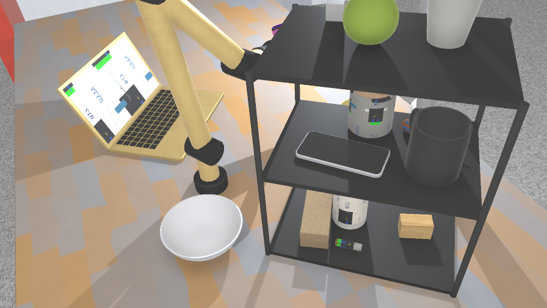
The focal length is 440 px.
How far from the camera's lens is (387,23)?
0.596 meters

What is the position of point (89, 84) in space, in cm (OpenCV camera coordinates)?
(-46.5, -17.7, 111.3)

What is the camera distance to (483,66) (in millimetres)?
578

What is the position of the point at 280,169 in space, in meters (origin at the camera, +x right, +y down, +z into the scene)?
(0.012, 0.026, 0.741)

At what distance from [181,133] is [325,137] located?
501mm

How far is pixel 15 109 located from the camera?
1.313m

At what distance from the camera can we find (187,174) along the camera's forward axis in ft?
3.449

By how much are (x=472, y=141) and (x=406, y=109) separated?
446 mm

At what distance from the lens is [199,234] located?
2.967 ft

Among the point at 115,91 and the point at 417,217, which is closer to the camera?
the point at 417,217

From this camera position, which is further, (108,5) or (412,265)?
(108,5)

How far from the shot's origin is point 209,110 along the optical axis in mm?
1230

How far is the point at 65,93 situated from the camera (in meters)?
1.048

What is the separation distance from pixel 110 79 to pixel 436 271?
919mm

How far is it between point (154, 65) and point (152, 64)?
12 mm

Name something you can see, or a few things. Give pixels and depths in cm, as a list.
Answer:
- block (335, 10): 69.6 cm
- phone (344, 154): 74.8 cm
- battery (348, 244): 84.1 cm
- bowl (201, 227): 91.7 cm

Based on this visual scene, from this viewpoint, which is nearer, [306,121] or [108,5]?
[306,121]

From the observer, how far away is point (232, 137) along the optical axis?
114.9 cm
